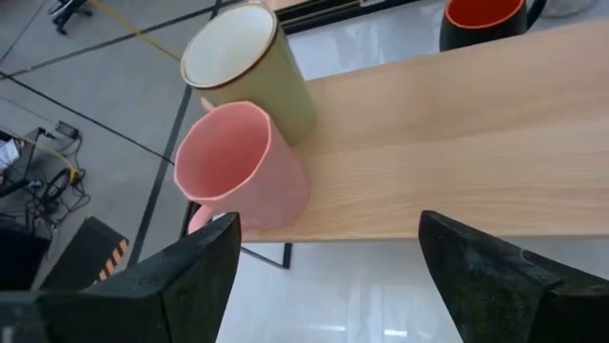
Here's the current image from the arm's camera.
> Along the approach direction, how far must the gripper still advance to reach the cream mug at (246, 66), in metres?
0.157 metres
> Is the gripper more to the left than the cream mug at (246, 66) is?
No
